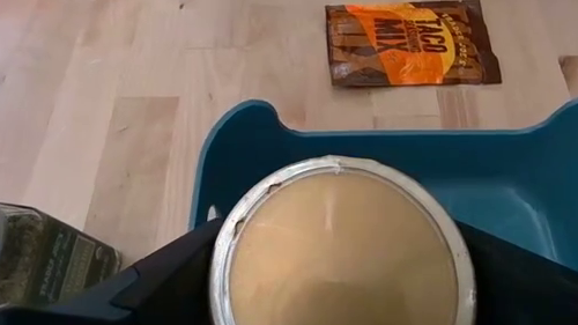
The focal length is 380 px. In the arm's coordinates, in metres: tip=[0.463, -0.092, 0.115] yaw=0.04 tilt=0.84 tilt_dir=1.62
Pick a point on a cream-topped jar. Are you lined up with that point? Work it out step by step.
Cream-topped jar: at (341, 272)
Where the gripper would land, going straight down: (330, 240)
Error right in the image ~ 0.000 m
Error up in the image ~ -0.015 m
Image right, in the arm's axes = (cos(yaw), sin(yaw)) = (cos(0.04), sin(0.04)) = (0.999, 0.040)
Image up, in the arm's axes = (-sin(yaw), cos(yaw)) = (-0.040, 0.999)
Move = error right * image right + error up * image up = 0.000 * (0.999, 0.040) + (-0.015) * (-0.040, 0.999) = (0.001, -0.015) m
Goal = tip + move = (0.463, -0.092) + (0.001, -0.015) = (0.464, -0.107) m
Length of the move = sqrt(0.001**2 + (-0.015)**2) = 0.015 m
Lined up (within 0.02 m)? 0.015 < 0.02, so yes
